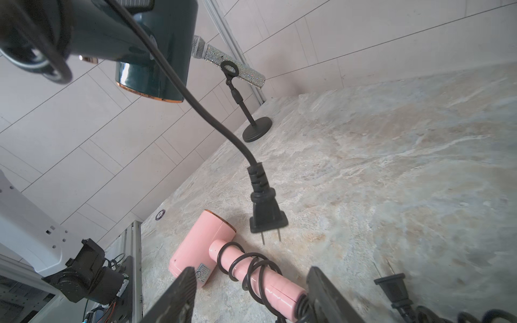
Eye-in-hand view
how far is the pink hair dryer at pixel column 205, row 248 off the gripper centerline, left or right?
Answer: left 0.077 m
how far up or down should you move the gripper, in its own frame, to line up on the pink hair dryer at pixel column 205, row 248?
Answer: down 0.155 m
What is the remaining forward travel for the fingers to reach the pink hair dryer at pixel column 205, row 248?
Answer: 0.155 m
